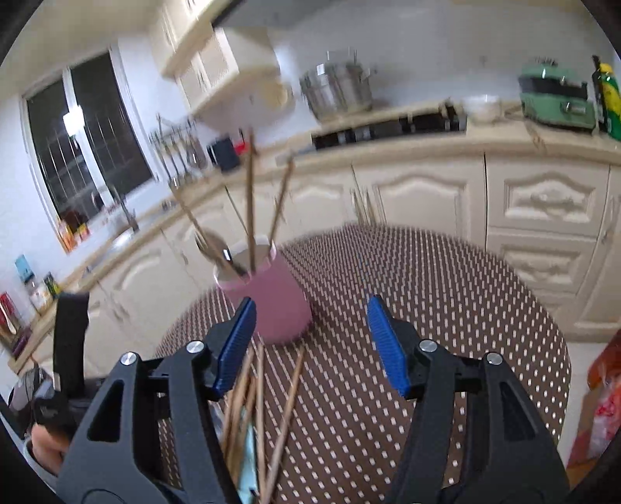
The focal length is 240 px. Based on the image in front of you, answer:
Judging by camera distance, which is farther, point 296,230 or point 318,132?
point 296,230

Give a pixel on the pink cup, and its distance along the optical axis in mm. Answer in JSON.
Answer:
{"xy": [271, 302], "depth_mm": 251}

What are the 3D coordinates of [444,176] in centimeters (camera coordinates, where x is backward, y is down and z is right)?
(-55.1, -16.7, 35.4)

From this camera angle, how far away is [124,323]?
845 millimetres

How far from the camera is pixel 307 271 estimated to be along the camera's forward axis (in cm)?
39.3

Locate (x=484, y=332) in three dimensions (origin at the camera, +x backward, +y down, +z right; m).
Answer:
(-0.185, 0.095, 0.178)

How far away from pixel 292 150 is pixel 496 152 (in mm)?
908

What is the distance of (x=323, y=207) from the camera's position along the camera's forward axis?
90.1 centimetres

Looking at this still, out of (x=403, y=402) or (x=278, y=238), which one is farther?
(x=278, y=238)

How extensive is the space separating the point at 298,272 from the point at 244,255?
131 millimetres

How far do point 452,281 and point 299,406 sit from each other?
23.0 cm

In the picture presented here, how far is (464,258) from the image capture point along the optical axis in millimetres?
282

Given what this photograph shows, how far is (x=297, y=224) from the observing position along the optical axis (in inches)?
41.82

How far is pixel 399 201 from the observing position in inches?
26.99

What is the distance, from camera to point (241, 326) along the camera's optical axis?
0.311ft

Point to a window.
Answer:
(89,143)

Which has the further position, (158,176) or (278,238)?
(158,176)

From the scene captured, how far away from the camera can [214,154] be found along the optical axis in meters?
1.333

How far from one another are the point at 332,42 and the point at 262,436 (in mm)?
1468
